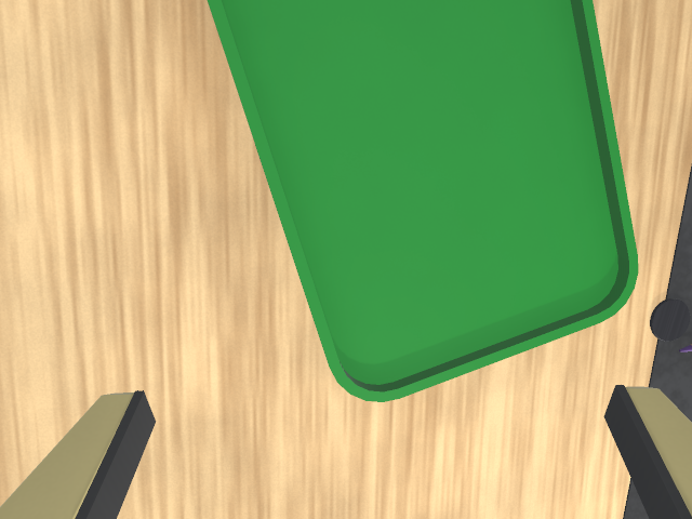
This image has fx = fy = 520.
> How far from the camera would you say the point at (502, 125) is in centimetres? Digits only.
21.5
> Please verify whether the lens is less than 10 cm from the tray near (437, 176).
no
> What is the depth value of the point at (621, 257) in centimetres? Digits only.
23.2
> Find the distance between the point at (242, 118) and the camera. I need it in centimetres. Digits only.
20.2
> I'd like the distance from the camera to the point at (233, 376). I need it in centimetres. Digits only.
21.8
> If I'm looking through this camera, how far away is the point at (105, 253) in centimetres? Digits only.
20.2
